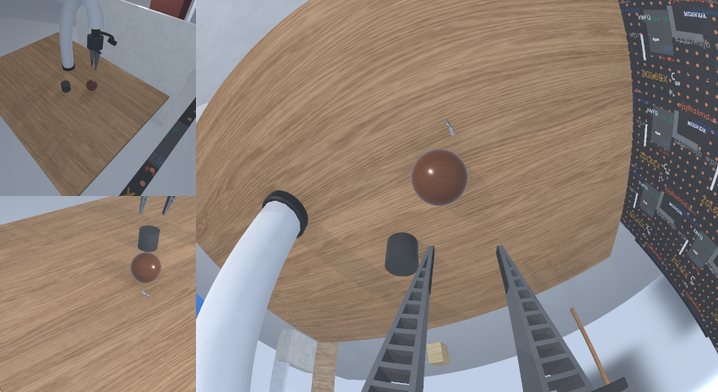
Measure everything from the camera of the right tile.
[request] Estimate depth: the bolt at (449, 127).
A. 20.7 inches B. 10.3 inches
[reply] B
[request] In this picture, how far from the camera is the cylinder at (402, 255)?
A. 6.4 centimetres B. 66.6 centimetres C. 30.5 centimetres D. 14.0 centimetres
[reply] C
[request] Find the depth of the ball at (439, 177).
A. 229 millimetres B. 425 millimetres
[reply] A
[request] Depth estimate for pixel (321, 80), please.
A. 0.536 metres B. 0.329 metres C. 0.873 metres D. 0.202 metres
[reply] D
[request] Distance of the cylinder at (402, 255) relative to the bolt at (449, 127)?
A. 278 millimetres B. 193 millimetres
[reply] B
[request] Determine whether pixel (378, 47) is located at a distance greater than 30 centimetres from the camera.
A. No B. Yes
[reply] A
